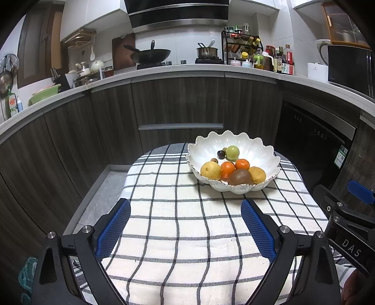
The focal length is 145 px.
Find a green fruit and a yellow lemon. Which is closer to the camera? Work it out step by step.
Green fruit: pixel (232, 153), depth ≈ 45.1 cm
Yellow lemon: pixel (211, 170), depth ≈ 35.3 cm
Compare the depths: 35.3 < 45.1
Answer: yellow lemon
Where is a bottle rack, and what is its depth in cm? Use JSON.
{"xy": [244, 47], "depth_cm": 89.4}
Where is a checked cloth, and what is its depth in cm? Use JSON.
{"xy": [178, 211], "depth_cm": 32.4}
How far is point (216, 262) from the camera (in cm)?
21.3
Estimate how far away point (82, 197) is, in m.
0.83
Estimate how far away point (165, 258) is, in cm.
22.5
